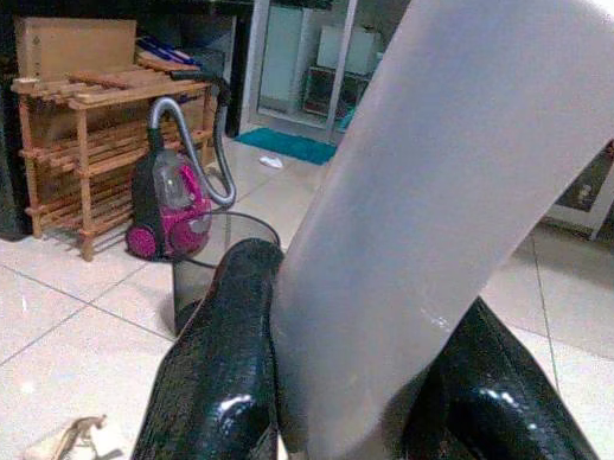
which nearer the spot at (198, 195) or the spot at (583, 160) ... spot at (583, 160)
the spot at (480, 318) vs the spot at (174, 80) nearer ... spot at (480, 318)
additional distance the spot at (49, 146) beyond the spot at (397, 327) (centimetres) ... 120.8
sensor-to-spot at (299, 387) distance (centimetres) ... 6.5
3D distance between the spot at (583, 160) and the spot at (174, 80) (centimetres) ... 143.9
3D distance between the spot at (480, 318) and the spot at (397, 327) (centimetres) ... 1.4
